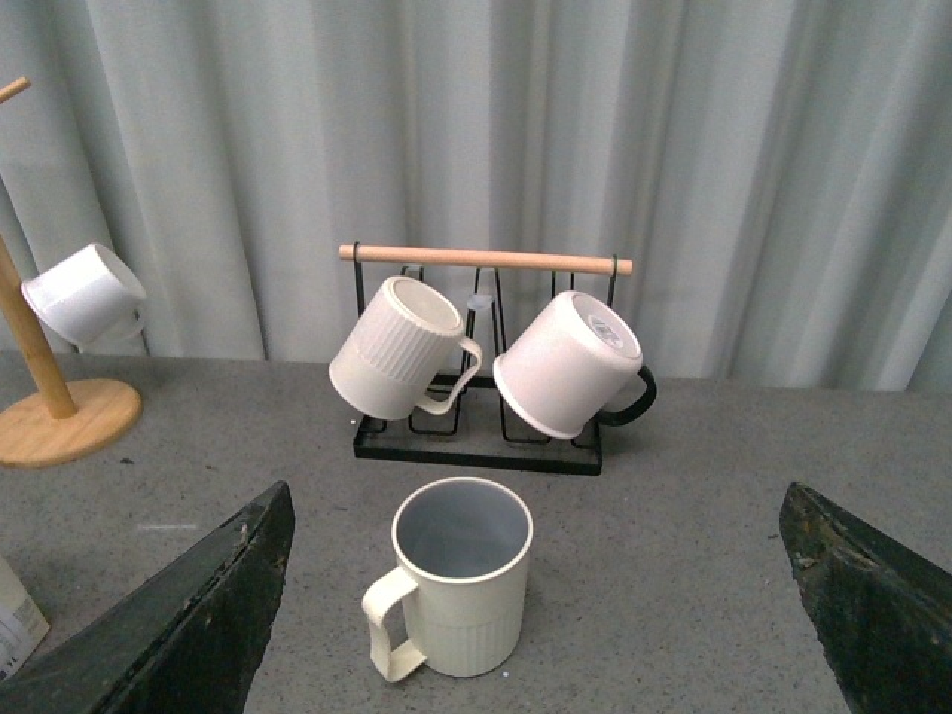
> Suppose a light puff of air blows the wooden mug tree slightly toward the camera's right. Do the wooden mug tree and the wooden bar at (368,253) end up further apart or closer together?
closer together
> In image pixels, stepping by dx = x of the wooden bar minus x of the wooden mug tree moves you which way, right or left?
right
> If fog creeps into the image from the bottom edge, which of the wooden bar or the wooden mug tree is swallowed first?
the wooden mug tree
